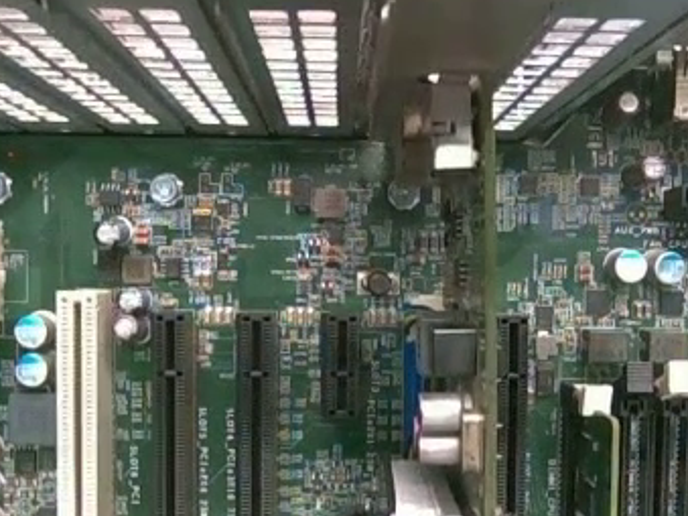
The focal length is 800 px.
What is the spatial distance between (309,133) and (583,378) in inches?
3.61

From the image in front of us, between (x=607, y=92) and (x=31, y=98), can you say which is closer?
(x=31, y=98)

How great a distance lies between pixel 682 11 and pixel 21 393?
166 mm

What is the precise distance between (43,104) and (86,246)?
1.70 inches

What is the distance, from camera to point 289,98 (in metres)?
0.159

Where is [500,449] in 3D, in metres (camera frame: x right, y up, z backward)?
(0.039, -0.048, -0.194)

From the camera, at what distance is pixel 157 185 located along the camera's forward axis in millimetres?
200

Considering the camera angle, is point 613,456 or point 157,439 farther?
point 157,439

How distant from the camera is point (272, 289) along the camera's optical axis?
0.200 m

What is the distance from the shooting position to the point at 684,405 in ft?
0.615

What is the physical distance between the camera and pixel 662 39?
116mm

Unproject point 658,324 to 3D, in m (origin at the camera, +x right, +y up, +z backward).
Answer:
(0.080, -0.017, -0.199)

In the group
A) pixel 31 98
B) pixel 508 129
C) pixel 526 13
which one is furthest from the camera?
pixel 508 129

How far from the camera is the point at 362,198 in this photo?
0.200 m

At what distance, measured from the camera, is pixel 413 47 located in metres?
0.119

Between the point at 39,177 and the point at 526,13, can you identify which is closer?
the point at 526,13

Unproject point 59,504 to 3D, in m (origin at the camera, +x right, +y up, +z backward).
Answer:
(-0.066, -0.058, -0.186)

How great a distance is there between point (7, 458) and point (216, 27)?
135mm

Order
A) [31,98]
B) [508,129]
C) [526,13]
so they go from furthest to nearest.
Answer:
[508,129] → [31,98] → [526,13]

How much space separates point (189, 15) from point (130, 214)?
0.329ft

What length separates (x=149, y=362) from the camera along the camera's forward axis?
0.198 m

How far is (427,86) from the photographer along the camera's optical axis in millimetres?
136

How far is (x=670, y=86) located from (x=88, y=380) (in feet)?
0.502
